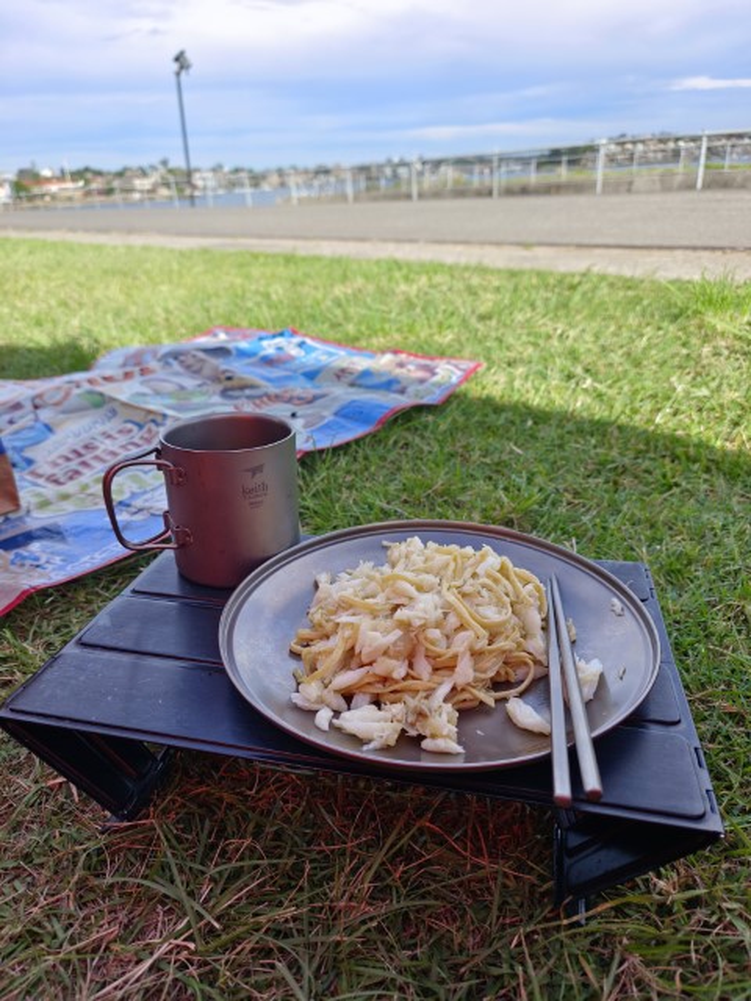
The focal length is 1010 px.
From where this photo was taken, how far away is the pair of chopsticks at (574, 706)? approx. 45.5 cm
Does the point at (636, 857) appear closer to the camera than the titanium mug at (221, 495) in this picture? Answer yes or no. yes
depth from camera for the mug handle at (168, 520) approx. 61.0 cm
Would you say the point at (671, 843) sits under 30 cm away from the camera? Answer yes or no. no
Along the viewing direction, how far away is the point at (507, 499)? approx. 90.9 cm
